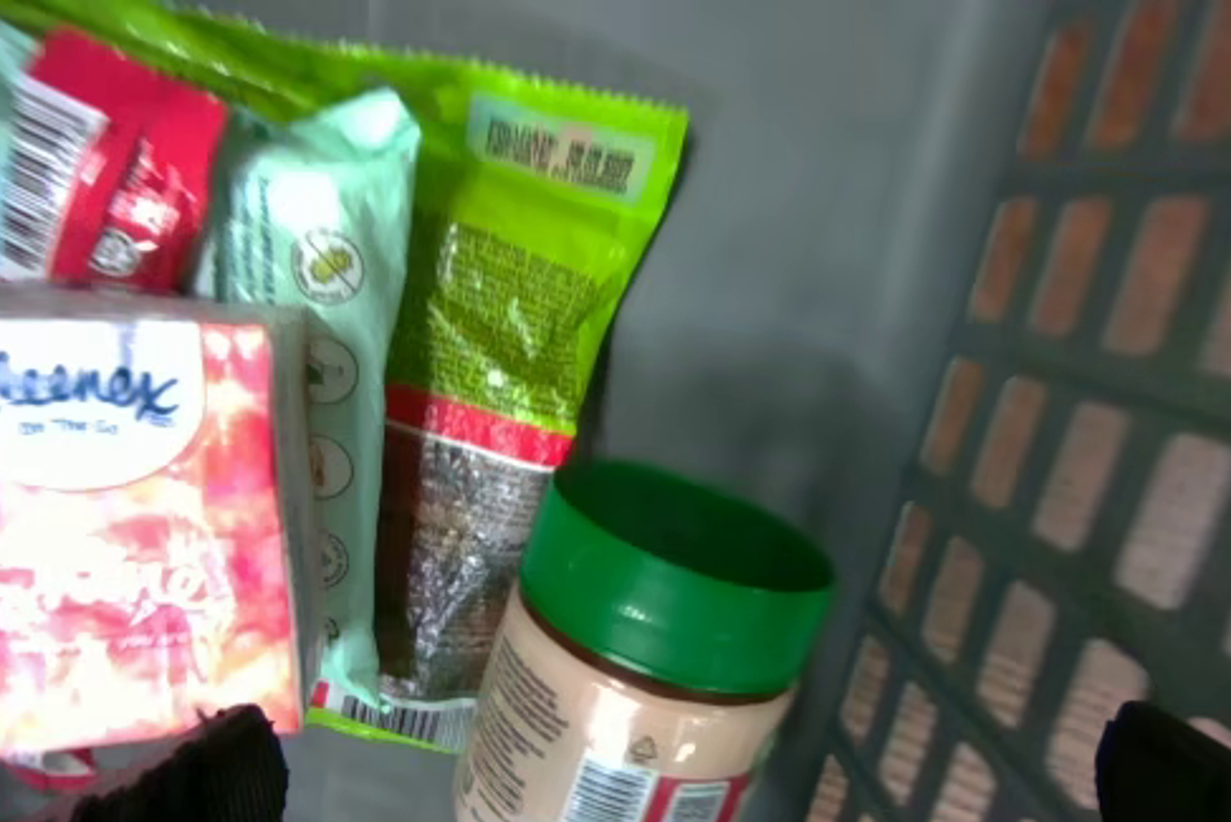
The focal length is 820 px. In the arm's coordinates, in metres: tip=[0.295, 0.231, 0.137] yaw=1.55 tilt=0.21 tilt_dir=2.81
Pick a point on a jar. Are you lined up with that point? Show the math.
Jar: pixel (668, 605)
Spot straight below the gripper: (668, 555)
Error right in the image ~ 0.000 m
Error up in the image ~ -0.008 m
Image right, in the arm's axes = (cos(yaw), sin(yaw)) = (cos(1.55), sin(1.55)) = (0.021, 1.000)
Image up, in the arm's axes = (-sin(yaw), cos(yaw)) = (-1.000, 0.021)
Move = error right * image right + error up * image up = 0.000 * (0.021, 1.000) + (-0.008) * (-1.000, 0.021) = (0.008, 0.000) m
Target = tip + move = (0.295, 0.231) + (0.008, 0.000) = (0.303, 0.231) m
Length of the move = sqrt(0.008**2 + 0.000**2) = 0.008 m
Lined up (within 0.02 m)? 0.008 < 0.02, so yes
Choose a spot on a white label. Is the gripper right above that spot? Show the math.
White label: pixel (61, 400)
Spot straight below the gripper: (668, 555)
Error right in the image ~ -0.091 m
Error up in the image ~ 0.034 m
Image right, in the arm's axes = (cos(yaw), sin(yaw)) = (cos(1.55), sin(1.55)) = (0.021, 1.000)
Image up, in the arm's axes = (-sin(yaw), cos(yaw)) = (-1.000, 0.021)
Move = error right * image right + error up * image up = -0.091 * (0.021, 1.000) + 0.034 * (-1.000, 0.021) = (-0.036, -0.090) m
Target = tip + move = (0.295, 0.231) + (-0.036, -0.090) = (0.259, 0.141) m
Length of the move = sqrt((-0.036)**2 + (-0.090)**2) = 0.097 m
Lined up (within 0.02 m)? 0.097 >= 0.02, so no
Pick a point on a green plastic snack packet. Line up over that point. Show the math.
Green plastic snack packet: pixel (549, 163)
Spot straight below the gripper: (668, 555)
Error right in the image ~ -0.025 m
Error up in the image ~ 0.075 m
Image right, in the arm's axes = (cos(yaw), sin(yaw)) = (cos(1.55), sin(1.55)) = (0.021, 1.000)
Image up, in the arm's axes = (-sin(yaw), cos(yaw)) = (-1.000, 0.021)
Move = error right * image right + error up * image up = -0.025 * (0.021, 1.000) + 0.075 * (-1.000, 0.021) = (-0.076, -0.023) m
Target = tip + move = (0.295, 0.231) + (-0.076, -0.023) = (0.219, 0.208) m
Length of the move = sqrt((-0.076)**2 + (-0.023)**2) = 0.079 m
Lined up before the move (within 0.02 m)? 0.079 >= 0.02, so no
